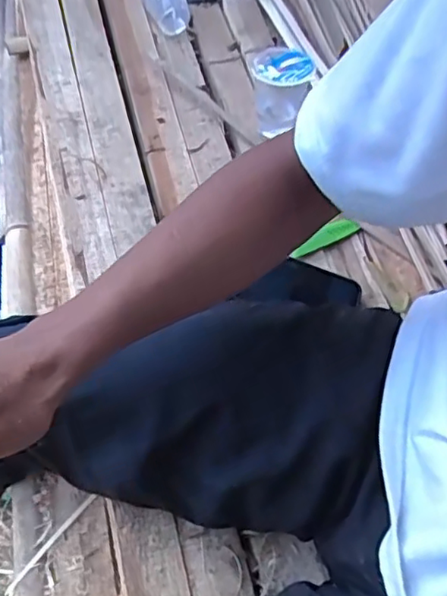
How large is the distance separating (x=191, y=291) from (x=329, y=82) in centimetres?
15.0

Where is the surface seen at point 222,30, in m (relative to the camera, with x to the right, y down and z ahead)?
(-0.004, -0.369, 0.862)

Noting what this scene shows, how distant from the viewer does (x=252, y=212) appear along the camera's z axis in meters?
0.39

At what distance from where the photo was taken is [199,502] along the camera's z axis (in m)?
0.44

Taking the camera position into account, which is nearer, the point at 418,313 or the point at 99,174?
the point at 418,313

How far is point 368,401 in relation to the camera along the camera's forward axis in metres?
0.43

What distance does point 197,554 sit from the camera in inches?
18.57

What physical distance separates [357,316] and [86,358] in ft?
0.84

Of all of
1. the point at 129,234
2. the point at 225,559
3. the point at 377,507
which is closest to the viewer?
the point at 377,507

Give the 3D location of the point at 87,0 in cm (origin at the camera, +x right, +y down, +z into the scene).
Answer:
(-18.8, -40.6, 83.4)

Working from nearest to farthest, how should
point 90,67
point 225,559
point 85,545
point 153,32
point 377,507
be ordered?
point 377,507
point 225,559
point 85,545
point 90,67
point 153,32

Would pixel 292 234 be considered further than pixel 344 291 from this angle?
No

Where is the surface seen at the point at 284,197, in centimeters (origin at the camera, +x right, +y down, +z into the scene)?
(3.8, -6.4, 39.5)

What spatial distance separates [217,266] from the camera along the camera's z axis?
1.249 ft

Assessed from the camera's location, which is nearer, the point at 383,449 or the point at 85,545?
the point at 383,449

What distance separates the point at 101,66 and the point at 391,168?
0.53 metres

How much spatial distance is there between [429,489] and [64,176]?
1.586ft

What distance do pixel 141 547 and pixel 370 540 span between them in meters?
0.18

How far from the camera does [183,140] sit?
73.8 cm

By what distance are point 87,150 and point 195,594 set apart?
47.4 centimetres

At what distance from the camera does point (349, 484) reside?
1.415ft

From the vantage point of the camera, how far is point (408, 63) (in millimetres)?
319

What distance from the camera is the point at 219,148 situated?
73.8 centimetres
